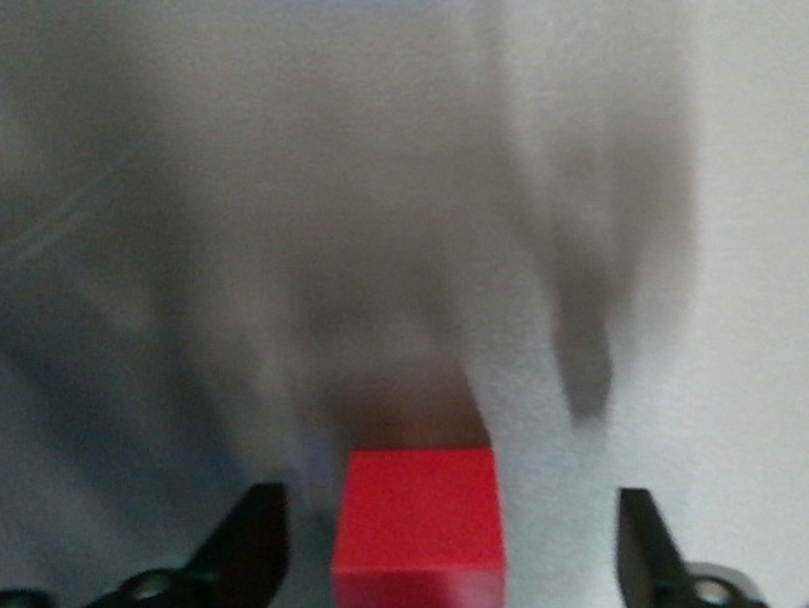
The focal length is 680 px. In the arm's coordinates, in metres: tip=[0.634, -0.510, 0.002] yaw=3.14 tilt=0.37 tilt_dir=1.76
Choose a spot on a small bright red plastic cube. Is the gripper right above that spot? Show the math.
Small bright red plastic cube: at (417, 572)
Where the gripper would land: (452, 539)
Error right in the image ≈ -0.006 m
Error up in the image ≈ 0.023 m (measured in the arm's xy plane; from this camera angle, the point appears below the landing spot)
Image right, in the arm's axes = (cos(yaw), sin(yaw)) = (cos(3.14), sin(3.14)) = (-1.000, 0.002)
Image up, in the arm's axes = (-sin(yaw), cos(yaw)) = (-0.002, -1.000)
Move = error right × image right + error up × image up = -0.006 × (-1.000, 0.002) + 0.023 × (-0.002, -1.000) = (0.006, -0.023) m
Goal = tip + move = (0.634, -0.510) + (0.006, -0.023) = (0.640, -0.533) m
Length of the move = √(0.006² + (-0.023)²) = 0.024 m
Lined up (within 0.02 m)? 0.024 ≥ 0.02, so no
